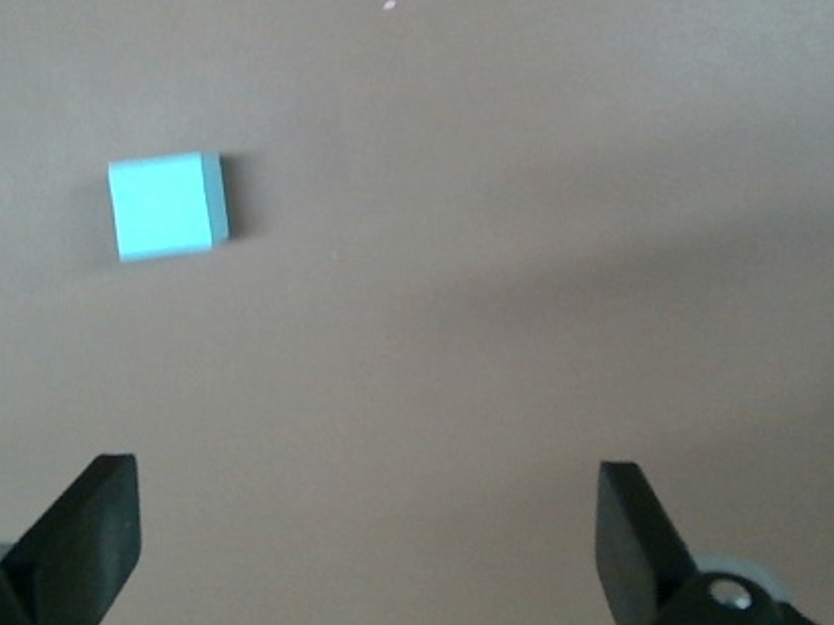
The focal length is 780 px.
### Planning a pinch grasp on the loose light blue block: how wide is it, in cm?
It measures about 7.1 cm.

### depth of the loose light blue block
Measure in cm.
Its depth is about 49.1 cm.

